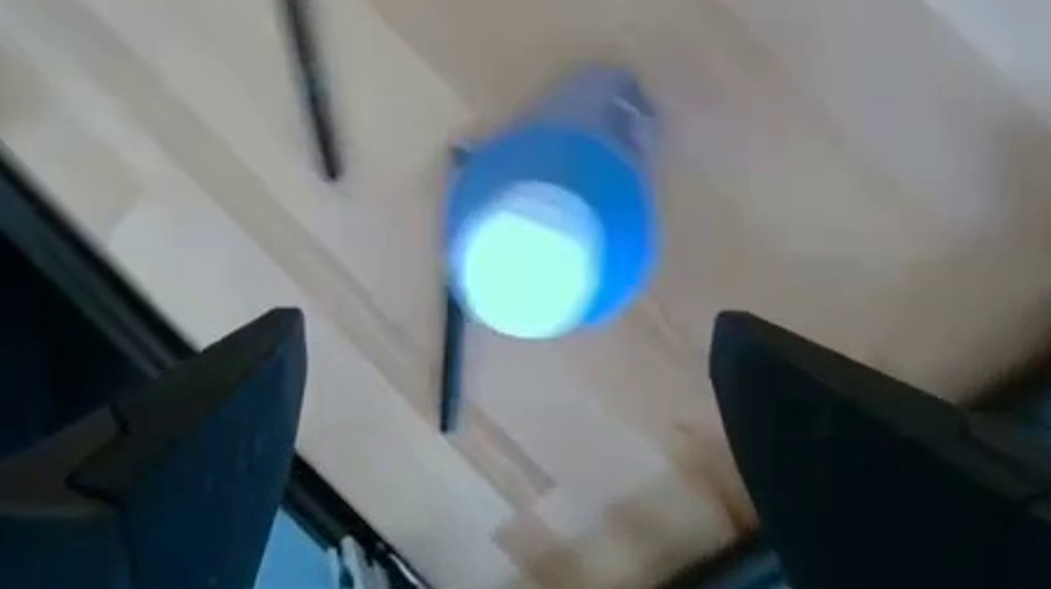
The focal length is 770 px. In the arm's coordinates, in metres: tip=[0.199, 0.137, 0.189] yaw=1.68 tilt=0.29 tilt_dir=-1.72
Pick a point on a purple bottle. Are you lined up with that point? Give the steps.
Purple bottle: pixel (547, 239)
Going straight down, the gripper lands at: (559, 252)
Error right in the picture ≈ -0.003 m
Error up in the picture ≈ 0.003 m
Picture right, in the arm's axes = (cos(yaw), sin(yaw)) = (cos(1.68), sin(1.68)) = (-0.109, 0.994)
Picture up, in the arm's axes = (-sin(yaw), cos(yaw)) = (-0.994, -0.109)
Move = error right × picture right + error up × picture up = -0.003 × (-0.109, 0.994) + 0.003 × (-0.994, -0.109) = (-0.003, -0.003) m
New position = tip + move = (0.199, 0.137) + (-0.003, -0.003) = (0.196, 0.134) m
Distance to move = √((-0.003)² + (-0.003)²) = 0.004 m
Lined up (within 0.02 m)? 0.004 < 0.02, so yes
